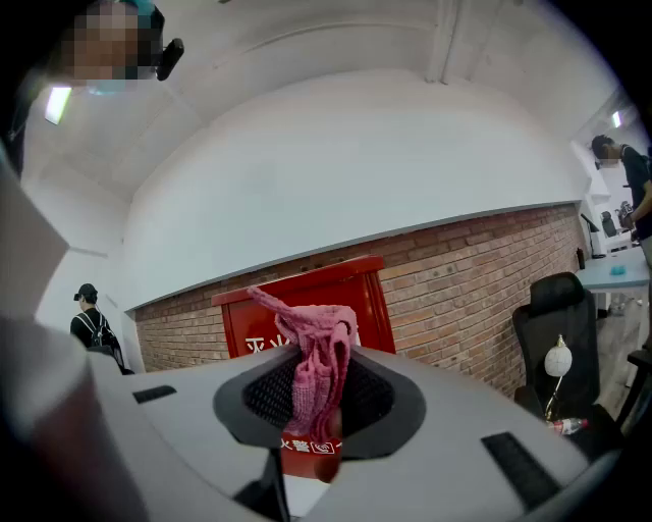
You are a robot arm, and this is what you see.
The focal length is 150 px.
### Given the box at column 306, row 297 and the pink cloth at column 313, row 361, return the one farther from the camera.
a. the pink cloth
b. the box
b. the box

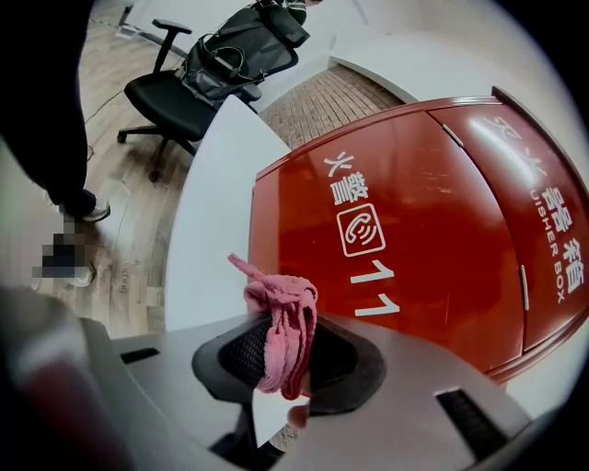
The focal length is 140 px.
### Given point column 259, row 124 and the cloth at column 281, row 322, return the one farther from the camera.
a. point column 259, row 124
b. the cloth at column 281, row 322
a. point column 259, row 124

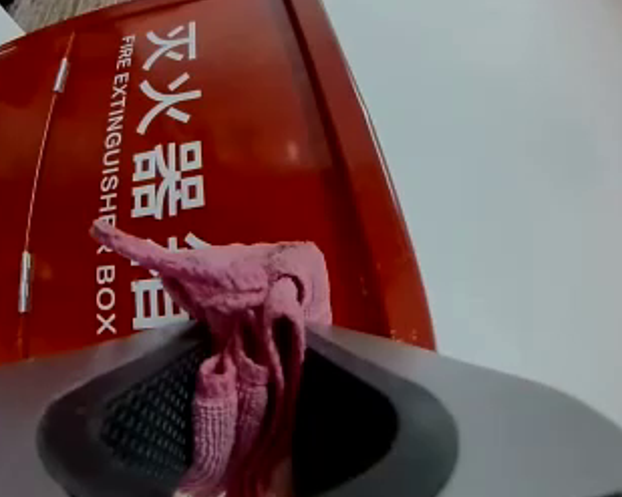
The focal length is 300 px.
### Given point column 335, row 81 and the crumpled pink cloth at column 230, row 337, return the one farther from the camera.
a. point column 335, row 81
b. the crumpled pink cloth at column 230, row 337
a. point column 335, row 81

